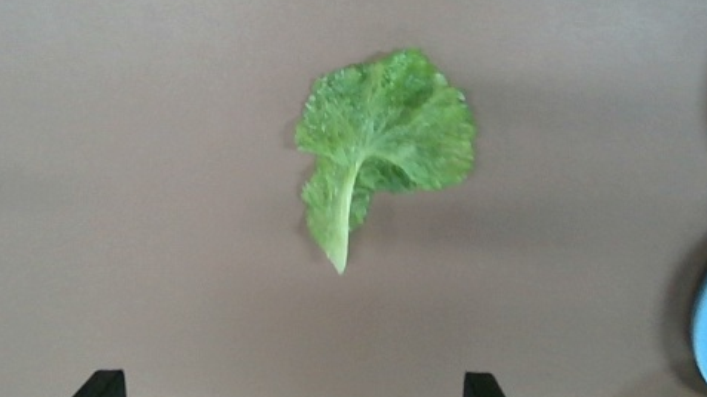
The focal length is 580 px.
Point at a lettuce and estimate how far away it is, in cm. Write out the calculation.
Position in the image: (387, 126)
Edge pixels: (301, 197), (449, 85)
Size in pixels = √((449 − 301)² + (197 − 85)²) = 186 px
Physical size ≈ 14.1 cm
Depth = focal length × physical size ÷ size in pixels = 580 × 14.1 ÷ 186 = 44.0 cm
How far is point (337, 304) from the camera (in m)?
0.482
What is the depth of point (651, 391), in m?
0.528
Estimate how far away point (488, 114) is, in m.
0.447
